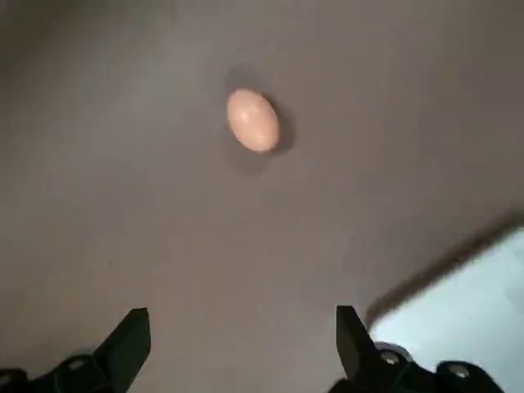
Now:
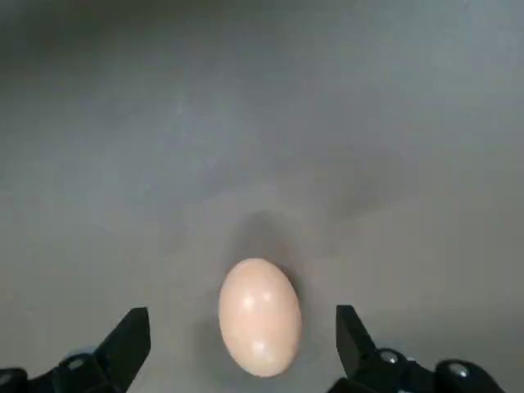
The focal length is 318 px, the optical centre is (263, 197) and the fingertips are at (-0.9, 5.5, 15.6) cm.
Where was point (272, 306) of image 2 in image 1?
[261, 116]
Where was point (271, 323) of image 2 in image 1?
[262, 124]
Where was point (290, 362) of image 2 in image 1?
[277, 142]
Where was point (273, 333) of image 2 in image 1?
[264, 129]
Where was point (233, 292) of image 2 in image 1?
[236, 112]
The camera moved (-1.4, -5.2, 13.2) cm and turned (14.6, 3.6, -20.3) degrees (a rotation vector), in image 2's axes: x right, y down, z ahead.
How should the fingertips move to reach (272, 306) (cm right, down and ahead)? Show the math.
Same point in image 1: (261, 116)
Lens distortion: small
Corrected for the turn = (261, 116) rotated by (-14.6, -3.6, 20.3) degrees = (255, 198)
Disparity in y = 198 − 306 = -108 px
Pixels from centre = 198 − 197 = 1 px
Depth = (focal length × move down − pixels from centre × move ahead) / disparity = (318 × (-5.2) − 1 × 13.2) / (-108) = (-1653.6 − 13.2) / (-108) = -1666.8 / (-108) = 15.4 cm
Right of the camera = (x − centre x) × depth / focal length = (272 − 263) × 15.4 / 318 = 0.4 cm
Down from the camera = (y − centre y) × depth / focal length = (306 − 197) × 15.4 / 318 = 5.3 cm
From the fingertips = (right, down, depth) − fingertips = (0.4, 5.3, 15.4) − (-0.9, 5.5, 15.6) = (1.3, -0.2, -0.2) cm
Between the fingers? yes
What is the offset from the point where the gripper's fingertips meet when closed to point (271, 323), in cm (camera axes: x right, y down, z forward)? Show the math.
Same point in image 1: (262, 124)
Lens distortion: small
Corrected for the turn = (262, 124) rotated by (-14.6, -3.6, 20.3) degrees = (253, 205)
Disparity in y = 205 − 323 = -118 px
Pixels from centre = 205 − 197 = 8 px
Depth = (focal length × move down − pixels from centre × move ahead) / disparity = (318 × (-5.2) − 8 × 13.2) / (-118) = (-1653.6 − 105.6) / (-118) = -1759.2 / (-118) = 14.9 cm
Right of the camera = (x − centre x) × depth / focal length = (271 − 263) × 14.9 / 318 = 0.4 cm
Down from the camera = (y − centre y) × depth / focal length = (323 − 197) × 14.9 / 318 = 5.9 cm
From the fingertips = (right, down, depth) − fingertips = (0.4, 5.9, 14.9) − (-0.9, 5.5, 15.6) = (1.3, 0.4, -0.7) cm
Between the fingers? yes
